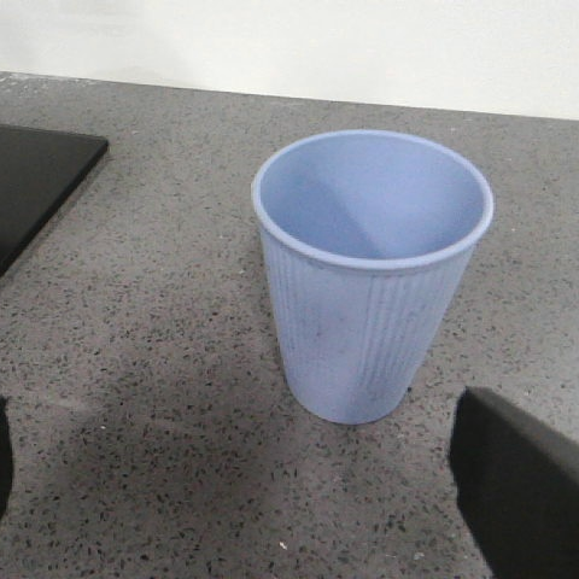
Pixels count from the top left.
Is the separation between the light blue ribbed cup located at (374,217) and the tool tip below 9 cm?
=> No
